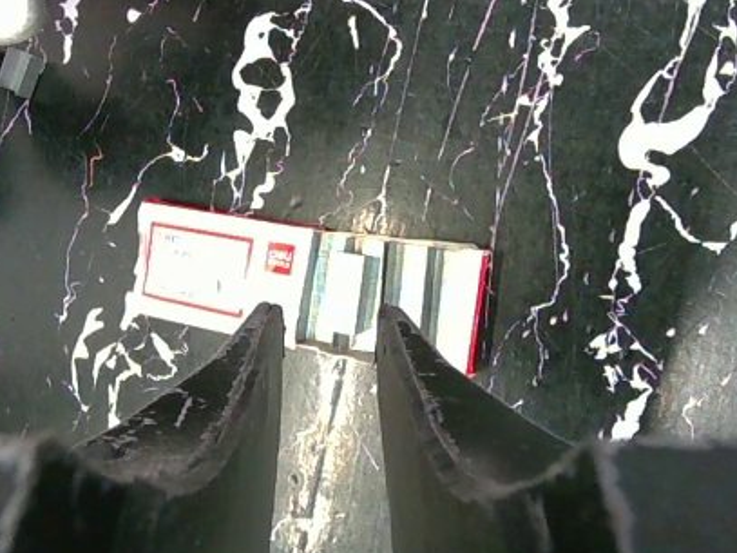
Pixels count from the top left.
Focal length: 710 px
Looking through the camera, the point at (x=49, y=368) is about 276 mm away.
Looking through the camera, the point at (x=647, y=276) is about 203 mm away.
Looking through the camera, the point at (x=585, y=22) is about 206 mm away.
Looking through the camera, the point at (x=459, y=245) is about 214 mm away.
Looking through the camera, the point at (x=643, y=40) is about 201 mm away.
Looking through the camera, the point at (x=449, y=374) is about 105 mm away.
